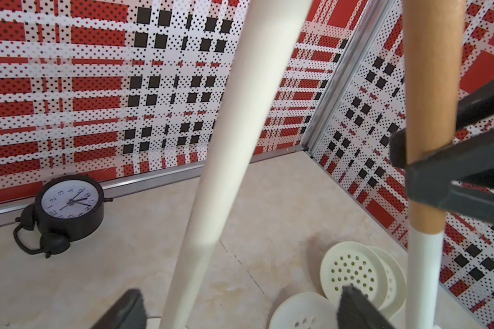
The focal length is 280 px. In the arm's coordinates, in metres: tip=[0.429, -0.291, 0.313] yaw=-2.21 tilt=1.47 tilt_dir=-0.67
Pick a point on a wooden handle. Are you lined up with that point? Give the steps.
Wooden handle: pixel (426, 113)
Where the gripper would land if lowered vertically: below the image
Offset right in the image ≈ 0.057 m
Offset up in the image ≈ 0.045 m
Image right, in the arm's axes = (cos(yaw), sin(yaw)) = (cos(-2.21), sin(-2.21)) = (-0.597, -0.803)
Image up, in the arm's axes = (-sin(yaw), cos(yaw)) = (0.803, -0.597)
Move = offset right × image right + offset up × image up = 0.057 × (-0.597, -0.803) + 0.045 × (0.803, -0.597) = (0.002, -0.073) m
New position = tip + move = (0.429, -0.291) + (0.002, -0.073) = (0.431, -0.364) m
Distance to move = √(0.002² + (-0.073)²) = 0.073 m
Lined up (within 0.02 m)? 0.073 ≥ 0.02, so no
